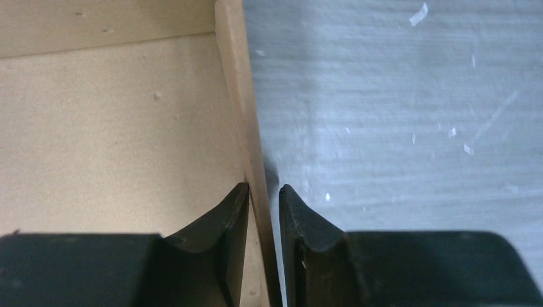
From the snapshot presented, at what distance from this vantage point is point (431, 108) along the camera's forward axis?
0.537ft

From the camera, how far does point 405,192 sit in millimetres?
176

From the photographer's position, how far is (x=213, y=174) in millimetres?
151

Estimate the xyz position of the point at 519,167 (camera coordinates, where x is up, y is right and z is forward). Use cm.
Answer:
(-0.7, 17.0, 18.5)

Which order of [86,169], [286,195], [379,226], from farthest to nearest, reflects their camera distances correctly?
1. [379,226]
2. [86,169]
3. [286,195]

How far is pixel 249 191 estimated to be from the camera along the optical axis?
141 mm

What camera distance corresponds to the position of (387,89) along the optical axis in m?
0.156

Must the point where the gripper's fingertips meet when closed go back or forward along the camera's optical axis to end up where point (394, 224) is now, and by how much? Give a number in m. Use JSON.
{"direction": "forward", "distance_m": 0.032}

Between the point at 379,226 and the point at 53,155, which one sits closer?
the point at 53,155

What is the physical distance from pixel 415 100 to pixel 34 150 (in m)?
0.208

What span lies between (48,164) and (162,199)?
6.0 cm

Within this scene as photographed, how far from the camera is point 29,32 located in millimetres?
123

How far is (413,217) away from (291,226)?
13.0 cm

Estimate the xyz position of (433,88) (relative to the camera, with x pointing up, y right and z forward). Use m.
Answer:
(0.040, 0.097, 0.161)

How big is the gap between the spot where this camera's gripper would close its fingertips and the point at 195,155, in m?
0.040

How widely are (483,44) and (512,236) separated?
0.461 feet

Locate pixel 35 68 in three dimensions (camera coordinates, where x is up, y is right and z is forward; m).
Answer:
(0.042, -0.111, 0.131)

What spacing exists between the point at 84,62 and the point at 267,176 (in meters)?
0.108

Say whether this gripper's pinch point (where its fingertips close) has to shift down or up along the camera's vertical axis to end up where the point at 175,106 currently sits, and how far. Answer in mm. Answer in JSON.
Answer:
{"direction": "up", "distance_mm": 44}

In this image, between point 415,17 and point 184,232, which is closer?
point 184,232

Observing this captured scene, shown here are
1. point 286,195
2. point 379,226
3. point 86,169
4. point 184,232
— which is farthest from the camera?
point 379,226

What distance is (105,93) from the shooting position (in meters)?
0.137

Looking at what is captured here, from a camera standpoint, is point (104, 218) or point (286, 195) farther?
point (104, 218)

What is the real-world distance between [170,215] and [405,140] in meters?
0.145

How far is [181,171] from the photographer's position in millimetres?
149

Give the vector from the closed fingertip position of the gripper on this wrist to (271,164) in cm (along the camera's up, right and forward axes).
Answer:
(1.4, 0.5, 0.8)

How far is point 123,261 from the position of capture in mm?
32
